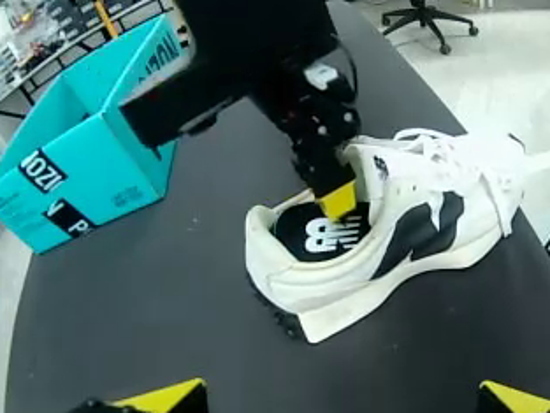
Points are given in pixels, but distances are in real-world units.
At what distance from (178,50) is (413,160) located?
60.7 cm

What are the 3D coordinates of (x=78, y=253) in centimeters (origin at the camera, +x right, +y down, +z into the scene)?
(-30.0, 6.0, 50.2)

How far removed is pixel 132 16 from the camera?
2.821 m

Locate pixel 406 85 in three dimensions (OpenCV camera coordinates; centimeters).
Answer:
(18.9, -18.7, 51.1)

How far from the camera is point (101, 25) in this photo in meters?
2.364

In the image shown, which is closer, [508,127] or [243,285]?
[243,285]

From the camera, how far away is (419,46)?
81.91 inches

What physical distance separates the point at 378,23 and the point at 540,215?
6.555ft

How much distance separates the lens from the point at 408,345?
0.272 metres

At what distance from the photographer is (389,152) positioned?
25.2cm

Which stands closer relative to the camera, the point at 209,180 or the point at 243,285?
the point at 243,285

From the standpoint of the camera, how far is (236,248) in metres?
0.401

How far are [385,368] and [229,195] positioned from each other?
281 millimetres

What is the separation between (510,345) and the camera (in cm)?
24.0

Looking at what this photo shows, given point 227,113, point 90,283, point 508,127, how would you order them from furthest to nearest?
point 508,127 → point 227,113 → point 90,283

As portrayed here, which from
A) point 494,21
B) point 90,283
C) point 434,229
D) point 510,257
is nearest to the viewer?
point 434,229

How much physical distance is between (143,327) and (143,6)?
2.715 meters

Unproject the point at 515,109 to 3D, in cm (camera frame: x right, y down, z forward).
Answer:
(112.5, -51.3, 147.5)

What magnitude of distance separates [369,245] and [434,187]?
2.59 inches

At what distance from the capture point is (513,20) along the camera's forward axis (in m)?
2.110

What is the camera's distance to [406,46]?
211.3cm

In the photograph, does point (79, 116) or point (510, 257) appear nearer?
point (510, 257)

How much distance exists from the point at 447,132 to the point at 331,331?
0.287 m
